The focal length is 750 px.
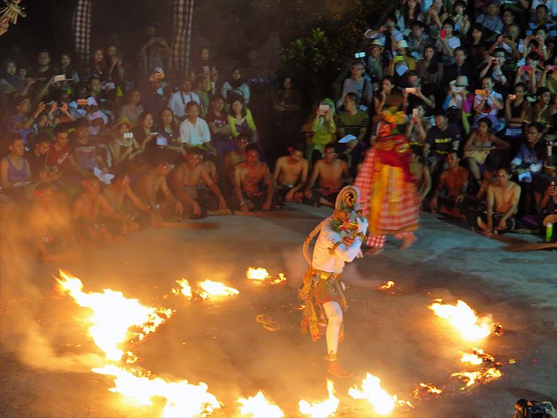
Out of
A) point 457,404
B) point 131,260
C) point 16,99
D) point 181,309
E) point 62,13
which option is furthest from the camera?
point 62,13

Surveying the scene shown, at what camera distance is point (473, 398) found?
231 inches

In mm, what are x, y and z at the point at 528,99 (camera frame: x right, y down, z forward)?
(3994, -1742, 12000)

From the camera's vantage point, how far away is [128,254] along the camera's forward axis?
9281 millimetres

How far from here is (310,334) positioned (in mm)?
6980

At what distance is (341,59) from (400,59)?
2620 mm

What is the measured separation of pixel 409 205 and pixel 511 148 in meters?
3.32

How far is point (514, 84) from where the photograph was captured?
40.4 ft

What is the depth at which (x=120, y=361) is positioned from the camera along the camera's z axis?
6.41 meters

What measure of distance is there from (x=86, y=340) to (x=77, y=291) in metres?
1.28

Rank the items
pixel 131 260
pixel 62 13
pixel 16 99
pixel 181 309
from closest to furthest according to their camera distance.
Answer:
pixel 181 309 < pixel 131 260 < pixel 16 99 < pixel 62 13

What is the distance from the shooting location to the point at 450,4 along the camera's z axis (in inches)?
536

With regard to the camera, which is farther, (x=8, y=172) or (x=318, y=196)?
(x=318, y=196)

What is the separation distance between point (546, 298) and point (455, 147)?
410 centimetres

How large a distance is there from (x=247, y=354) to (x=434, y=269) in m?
3.23

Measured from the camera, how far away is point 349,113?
12297 mm

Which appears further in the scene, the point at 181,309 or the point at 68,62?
the point at 68,62

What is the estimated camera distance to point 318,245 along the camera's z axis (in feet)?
20.8

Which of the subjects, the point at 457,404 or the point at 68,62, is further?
the point at 68,62

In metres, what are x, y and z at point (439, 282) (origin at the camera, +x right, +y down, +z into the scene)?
(1.82, 0.82, 8.49)

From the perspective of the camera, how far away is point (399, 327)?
7.22m

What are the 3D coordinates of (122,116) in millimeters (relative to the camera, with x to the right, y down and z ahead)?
(-2431, -1441, 11703)

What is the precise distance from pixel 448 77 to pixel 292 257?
4.97 m
